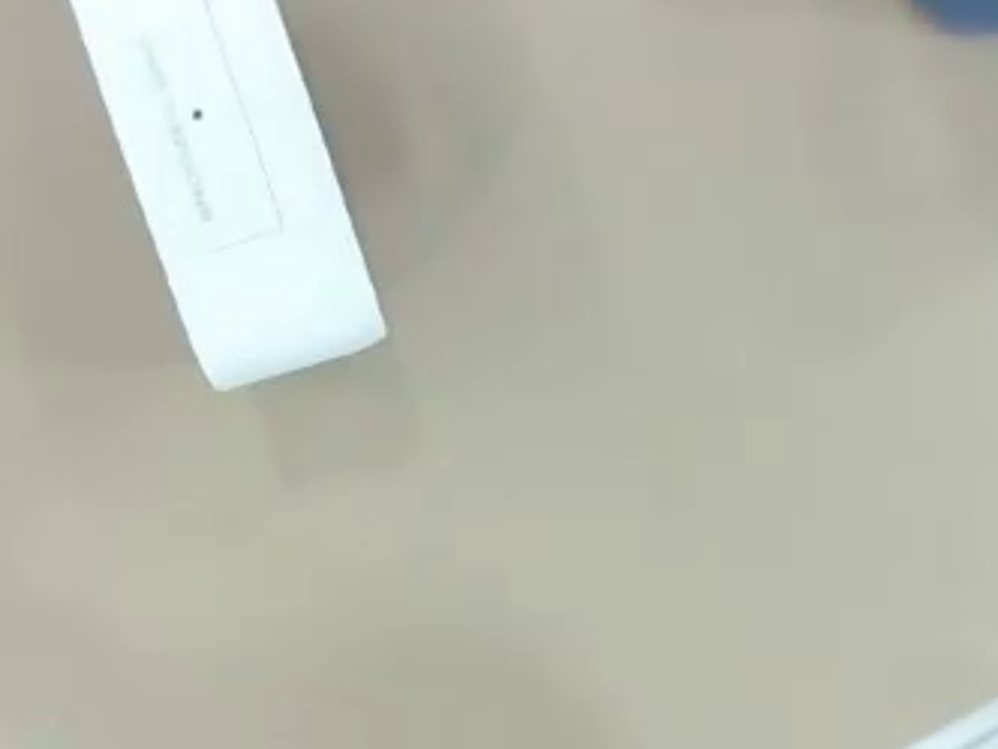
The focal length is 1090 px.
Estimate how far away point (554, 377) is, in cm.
34.3
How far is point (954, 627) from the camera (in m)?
0.377
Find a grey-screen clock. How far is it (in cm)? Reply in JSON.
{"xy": [217, 127], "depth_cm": 24.8}
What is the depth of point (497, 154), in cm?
32.2
